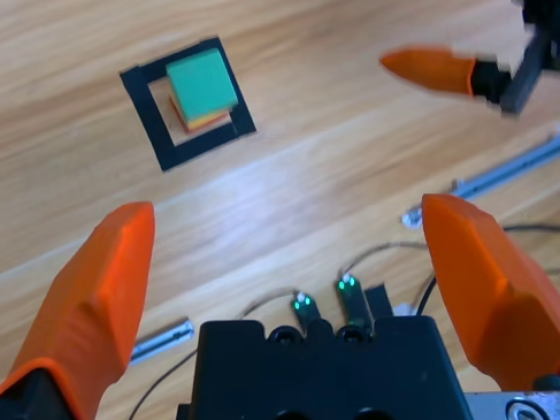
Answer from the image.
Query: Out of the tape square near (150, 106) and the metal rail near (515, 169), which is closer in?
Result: tape square
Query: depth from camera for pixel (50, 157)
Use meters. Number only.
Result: 0.410
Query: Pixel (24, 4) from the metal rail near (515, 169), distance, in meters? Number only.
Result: 0.538
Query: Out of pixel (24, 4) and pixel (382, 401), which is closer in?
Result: pixel (382, 401)
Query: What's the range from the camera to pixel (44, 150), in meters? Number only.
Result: 0.408
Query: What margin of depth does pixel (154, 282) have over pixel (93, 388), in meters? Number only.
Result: 0.352
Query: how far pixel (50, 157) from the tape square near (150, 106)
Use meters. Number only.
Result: 0.104
